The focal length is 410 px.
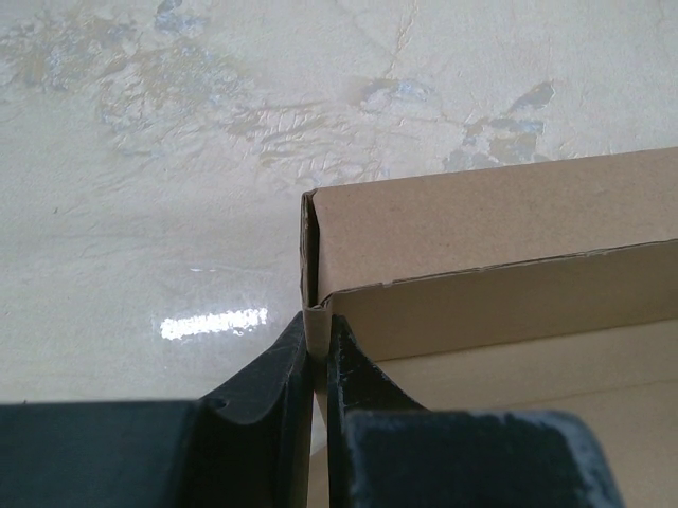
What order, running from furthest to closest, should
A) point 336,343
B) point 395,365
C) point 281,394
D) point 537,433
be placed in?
point 395,365 → point 336,343 → point 281,394 → point 537,433

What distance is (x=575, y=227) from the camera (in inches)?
3.59

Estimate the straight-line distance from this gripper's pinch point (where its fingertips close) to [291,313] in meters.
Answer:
0.073

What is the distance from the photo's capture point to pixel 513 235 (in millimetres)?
89

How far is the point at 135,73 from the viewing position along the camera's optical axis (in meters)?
0.254

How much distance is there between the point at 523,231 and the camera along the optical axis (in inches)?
3.55

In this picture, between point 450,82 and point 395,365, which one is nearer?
point 395,365

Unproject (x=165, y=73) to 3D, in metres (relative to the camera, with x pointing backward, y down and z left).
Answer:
(-0.254, -0.114, 0.112)

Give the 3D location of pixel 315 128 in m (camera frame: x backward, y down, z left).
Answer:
(-0.245, -0.077, 0.018)

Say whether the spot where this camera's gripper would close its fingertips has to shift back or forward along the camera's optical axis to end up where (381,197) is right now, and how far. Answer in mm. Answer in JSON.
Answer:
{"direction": "back", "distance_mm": 53}

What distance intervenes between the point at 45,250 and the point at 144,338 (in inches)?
3.05

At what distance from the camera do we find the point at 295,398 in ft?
0.273

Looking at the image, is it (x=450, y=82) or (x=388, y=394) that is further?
(x=450, y=82)

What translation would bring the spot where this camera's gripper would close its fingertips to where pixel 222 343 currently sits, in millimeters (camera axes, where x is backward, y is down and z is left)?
(-66, 20, 56)

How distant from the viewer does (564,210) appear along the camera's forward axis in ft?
0.308

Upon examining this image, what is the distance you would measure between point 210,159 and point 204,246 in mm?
52

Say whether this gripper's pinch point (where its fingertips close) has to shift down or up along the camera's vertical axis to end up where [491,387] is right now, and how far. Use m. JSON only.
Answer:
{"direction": "down", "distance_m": 0.040}

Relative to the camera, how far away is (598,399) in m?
0.201

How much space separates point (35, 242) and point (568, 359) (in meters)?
0.291

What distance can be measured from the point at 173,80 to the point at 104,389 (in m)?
0.183

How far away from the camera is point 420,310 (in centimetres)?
16.5

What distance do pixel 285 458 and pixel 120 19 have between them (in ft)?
0.990

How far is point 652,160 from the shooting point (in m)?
0.104

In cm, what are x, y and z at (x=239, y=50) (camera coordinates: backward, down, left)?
(-25.8, -13.1, 6.7)

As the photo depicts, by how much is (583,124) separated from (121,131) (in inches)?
10.92

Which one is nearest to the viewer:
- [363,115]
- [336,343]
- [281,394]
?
[281,394]
